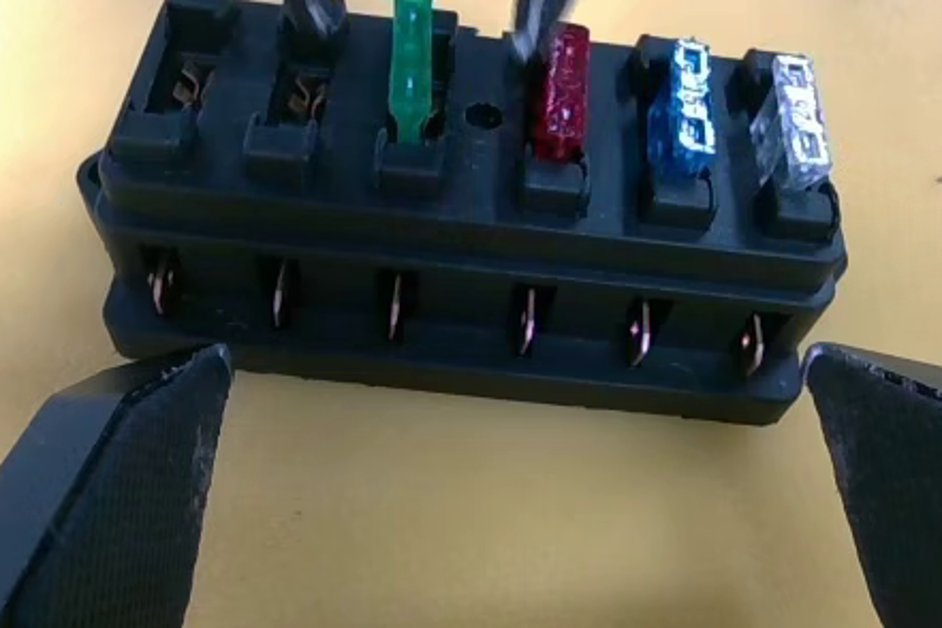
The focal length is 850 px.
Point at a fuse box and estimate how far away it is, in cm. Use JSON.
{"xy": [383, 201], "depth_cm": 10.3}
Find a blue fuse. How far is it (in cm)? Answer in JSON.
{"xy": [682, 146], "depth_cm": 10.4}
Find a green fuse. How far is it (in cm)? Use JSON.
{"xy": [411, 45], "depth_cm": 10.7}
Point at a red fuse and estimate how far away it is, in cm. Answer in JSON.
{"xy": [562, 99], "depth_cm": 10.7}
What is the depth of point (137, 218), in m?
0.105
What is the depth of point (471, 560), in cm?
10.8
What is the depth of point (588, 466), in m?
0.117
